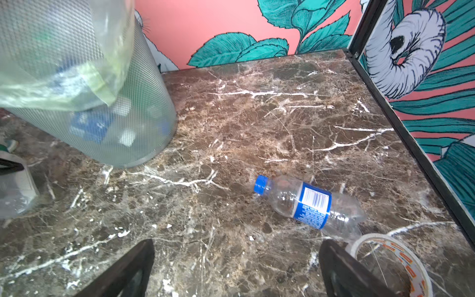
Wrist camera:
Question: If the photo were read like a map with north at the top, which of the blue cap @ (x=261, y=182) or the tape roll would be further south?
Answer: the tape roll

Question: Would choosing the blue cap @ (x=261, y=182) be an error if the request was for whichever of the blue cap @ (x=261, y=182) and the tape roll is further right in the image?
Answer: yes

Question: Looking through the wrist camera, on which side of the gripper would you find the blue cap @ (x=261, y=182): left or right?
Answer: right

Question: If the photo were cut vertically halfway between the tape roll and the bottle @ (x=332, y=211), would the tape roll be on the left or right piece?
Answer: right

